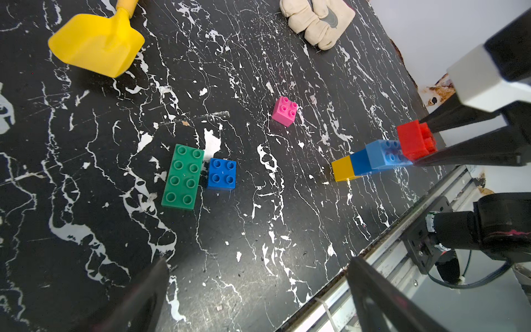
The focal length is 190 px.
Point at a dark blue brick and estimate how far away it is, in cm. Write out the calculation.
Position in the image: (222, 174)
Endpoints: (221, 189), (223, 159)
Size in pixels = √((223 − 221)² + (189 − 159)²) = 30 px
Real size ≈ 3.4 cm
Distance from the camera = focal length × real size ÷ size in pixels = 190 × 3.4 ÷ 30 = 21.5 cm
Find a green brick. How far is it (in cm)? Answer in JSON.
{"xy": [182, 176], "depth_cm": 19.6}
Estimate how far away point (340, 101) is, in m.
0.378
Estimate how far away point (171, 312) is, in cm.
17.7
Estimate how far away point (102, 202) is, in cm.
17.9
